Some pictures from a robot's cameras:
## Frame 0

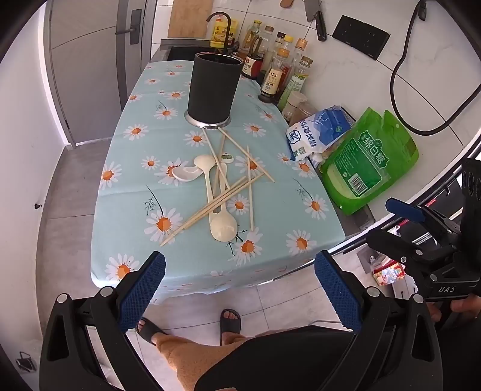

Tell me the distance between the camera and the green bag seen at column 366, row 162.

31.1 cm

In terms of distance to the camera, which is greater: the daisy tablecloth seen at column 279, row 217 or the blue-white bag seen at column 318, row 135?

the blue-white bag

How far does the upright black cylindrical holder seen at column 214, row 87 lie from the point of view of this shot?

33.1 cm

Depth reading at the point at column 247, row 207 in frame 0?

32.5 cm

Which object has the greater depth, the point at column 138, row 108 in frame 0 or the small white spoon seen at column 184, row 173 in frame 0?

the point at column 138, row 108 in frame 0

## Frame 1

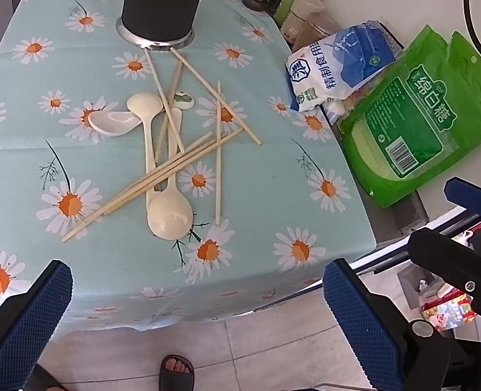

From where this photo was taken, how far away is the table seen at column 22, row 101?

28.2 cm

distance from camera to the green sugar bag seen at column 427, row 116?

32.3 cm

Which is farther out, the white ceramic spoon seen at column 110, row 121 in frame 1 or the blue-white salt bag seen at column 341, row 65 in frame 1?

the blue-white salt bag

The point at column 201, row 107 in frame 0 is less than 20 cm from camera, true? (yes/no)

no

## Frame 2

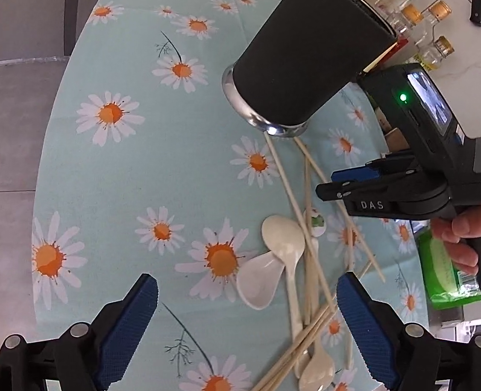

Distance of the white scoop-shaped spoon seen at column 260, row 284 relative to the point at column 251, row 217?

6.1 cm

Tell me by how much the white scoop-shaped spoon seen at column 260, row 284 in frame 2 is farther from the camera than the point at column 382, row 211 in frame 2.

3.4 cm

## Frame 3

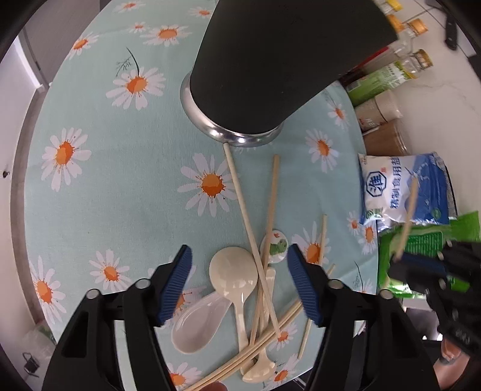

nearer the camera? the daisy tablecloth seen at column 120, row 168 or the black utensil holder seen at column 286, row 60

the black utensil holder

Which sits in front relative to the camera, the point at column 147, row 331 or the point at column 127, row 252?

the point at column 147, row 331

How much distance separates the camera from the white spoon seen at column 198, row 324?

12.6 cm

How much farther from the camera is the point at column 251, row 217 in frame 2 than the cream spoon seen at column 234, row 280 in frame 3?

9.1 cm

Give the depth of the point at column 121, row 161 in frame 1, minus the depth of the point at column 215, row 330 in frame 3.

17.0 cm

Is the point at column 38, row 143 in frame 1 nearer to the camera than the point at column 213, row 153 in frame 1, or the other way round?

the point at column 38, row 143 in frame 1

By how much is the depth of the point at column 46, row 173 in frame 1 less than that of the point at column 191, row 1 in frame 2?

7.1 cm

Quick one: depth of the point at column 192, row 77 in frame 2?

26.7 cm

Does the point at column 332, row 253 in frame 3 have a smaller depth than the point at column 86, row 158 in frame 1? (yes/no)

yes

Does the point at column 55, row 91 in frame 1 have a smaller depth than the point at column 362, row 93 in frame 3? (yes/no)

no

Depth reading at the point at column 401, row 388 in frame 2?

4.5 cm

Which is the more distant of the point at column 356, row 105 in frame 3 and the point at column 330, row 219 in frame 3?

the point at column 356, row 105 in frame 3

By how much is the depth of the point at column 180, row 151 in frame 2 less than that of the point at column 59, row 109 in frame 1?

6.9 cm

